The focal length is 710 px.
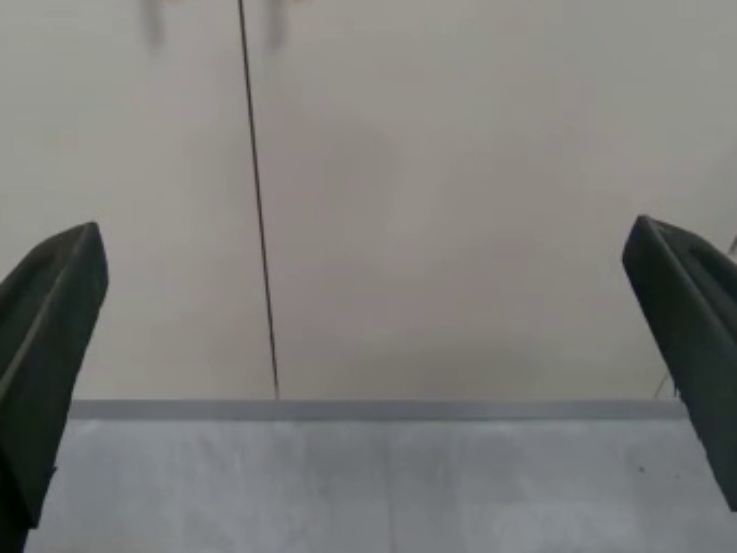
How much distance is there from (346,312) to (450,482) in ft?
0.93

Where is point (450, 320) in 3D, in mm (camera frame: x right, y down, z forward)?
(76, 42, 674)

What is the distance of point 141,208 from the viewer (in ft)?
1.82

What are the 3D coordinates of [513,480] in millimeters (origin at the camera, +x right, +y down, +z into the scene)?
(165, 235, 817)

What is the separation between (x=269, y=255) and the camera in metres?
0.60

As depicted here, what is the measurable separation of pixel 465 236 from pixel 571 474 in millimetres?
381

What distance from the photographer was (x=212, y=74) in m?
0.48

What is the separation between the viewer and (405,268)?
621 mm

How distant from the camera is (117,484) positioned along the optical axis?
2.568 feet

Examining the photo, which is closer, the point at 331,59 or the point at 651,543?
the point at 331,59

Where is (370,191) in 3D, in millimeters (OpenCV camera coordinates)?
(0, -67, 556)

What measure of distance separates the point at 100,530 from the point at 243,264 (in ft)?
1.21

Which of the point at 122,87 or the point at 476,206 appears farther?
the point at 476,206

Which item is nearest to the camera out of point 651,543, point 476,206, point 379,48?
point 379,48

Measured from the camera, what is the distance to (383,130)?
51.8cm

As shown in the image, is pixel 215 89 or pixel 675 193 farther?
pixel 675 193

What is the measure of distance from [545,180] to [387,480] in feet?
1.36

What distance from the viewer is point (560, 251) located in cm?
61.8

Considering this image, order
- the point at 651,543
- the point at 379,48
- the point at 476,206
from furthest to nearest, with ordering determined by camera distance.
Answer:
the point at 651,543 → the point at 476,206 → the point at 379,48

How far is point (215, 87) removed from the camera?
483 millimetres

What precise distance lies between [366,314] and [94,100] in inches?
12.06

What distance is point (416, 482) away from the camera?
81.0 centimetres

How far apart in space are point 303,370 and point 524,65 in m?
0.37
